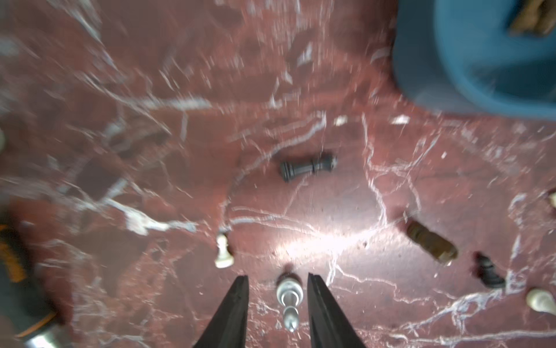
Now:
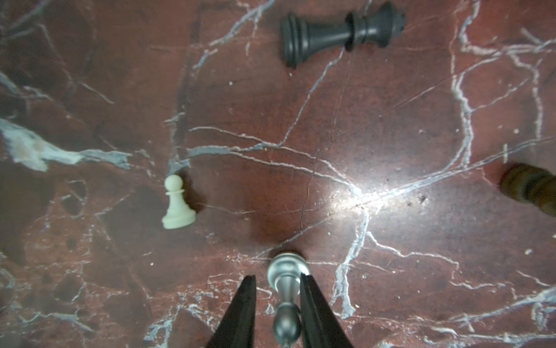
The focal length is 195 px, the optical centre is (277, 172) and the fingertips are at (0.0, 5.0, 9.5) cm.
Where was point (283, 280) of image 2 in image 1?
[287, 295]
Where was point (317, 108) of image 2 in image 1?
[301, 197]
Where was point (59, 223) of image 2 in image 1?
[146, 267]
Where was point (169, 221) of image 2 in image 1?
[217, 263]
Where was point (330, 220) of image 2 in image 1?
[313, 259]
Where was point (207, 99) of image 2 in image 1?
[243, 194]
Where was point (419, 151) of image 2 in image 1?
[358, 218]
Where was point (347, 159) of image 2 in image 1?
[319, 223]
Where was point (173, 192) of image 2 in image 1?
[221, 245]
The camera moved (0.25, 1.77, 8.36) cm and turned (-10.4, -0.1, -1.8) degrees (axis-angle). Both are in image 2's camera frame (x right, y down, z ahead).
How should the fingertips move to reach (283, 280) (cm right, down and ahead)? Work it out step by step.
In image 1: (287, 295)
Lens distortion: small, but non-square pixels can throw off triangulation
Depth by eye ≈ 10.4 cm
Right of the camera ≈ 0.3 cm
Down from the camera ≈ 5.4 cm
Offset = (right, down, depth) - fingertips = (0.3, 5.4, 10.4) - (0.0, 5.0, 9.5) = (0.3, 0.4, 0.9) cm
Would the fingertips close on that exact spot? maybe
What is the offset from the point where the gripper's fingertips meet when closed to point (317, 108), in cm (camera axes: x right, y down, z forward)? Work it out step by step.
In image 1: (301, 197)
Lens distortion: small, but non-square pixels can throw off triangulation
Depth by eye ≈ 9.2 cm
Right of the camera ≈ 1.9 cm
Down from the camera ≈ -2.8 cm
Offset = (right, down, depth) - fingertips = (1.9, -2.8, 9.2) - (0.0, 5.0, 9.5) = (1.9, -7.8, -0.3) cm
Would the fingertips close on that exact spot? no
